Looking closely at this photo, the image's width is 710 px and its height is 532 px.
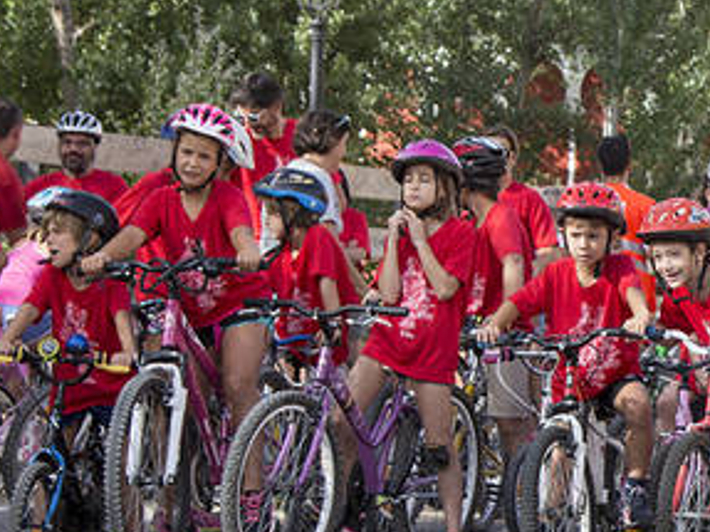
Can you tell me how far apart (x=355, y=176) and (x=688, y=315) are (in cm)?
860

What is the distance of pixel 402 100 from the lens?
31743 millimetres

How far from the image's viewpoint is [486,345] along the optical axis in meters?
10.2

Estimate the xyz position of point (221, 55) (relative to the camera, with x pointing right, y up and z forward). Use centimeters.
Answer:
(-163, 256, 3180)

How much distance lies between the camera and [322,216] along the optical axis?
11370mm

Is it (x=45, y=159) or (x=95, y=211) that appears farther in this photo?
(x=45, y=159)

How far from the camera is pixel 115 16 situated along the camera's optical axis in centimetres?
3250

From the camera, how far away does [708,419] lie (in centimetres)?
999

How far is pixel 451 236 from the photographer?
10.6 meters

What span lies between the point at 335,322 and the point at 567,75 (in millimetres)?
21260

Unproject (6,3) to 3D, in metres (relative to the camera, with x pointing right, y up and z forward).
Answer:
(-4.33, 3.25, 32.48)

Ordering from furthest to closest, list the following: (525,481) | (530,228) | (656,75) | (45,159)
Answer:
1. (656,75)
2. (45,159)
3. (530,228)
4. (525,481)

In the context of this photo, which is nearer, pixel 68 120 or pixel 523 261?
pixel 523 261

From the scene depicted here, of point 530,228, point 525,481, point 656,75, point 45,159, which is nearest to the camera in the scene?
point 525,481

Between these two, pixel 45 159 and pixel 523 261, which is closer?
pixel 523 261

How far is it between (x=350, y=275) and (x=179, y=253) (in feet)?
3.02

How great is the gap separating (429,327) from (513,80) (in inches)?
836

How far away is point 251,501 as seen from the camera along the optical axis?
9.75 meters

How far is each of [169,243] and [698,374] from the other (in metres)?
2.24

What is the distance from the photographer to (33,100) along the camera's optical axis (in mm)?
33582

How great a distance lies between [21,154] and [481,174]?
5.14 metres

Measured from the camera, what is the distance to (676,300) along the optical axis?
10416 mm

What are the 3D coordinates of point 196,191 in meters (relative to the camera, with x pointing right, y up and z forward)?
(-0.65, 0.30, 10.68)
